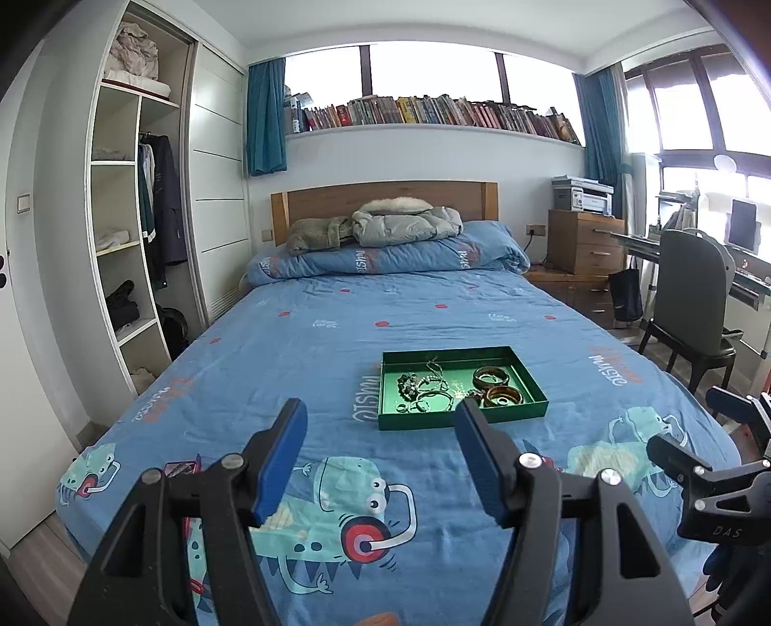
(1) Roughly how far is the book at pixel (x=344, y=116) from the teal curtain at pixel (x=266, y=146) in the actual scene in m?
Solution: Around 0.586 meters.
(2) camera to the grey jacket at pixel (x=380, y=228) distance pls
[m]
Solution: Around 1.478 meters.
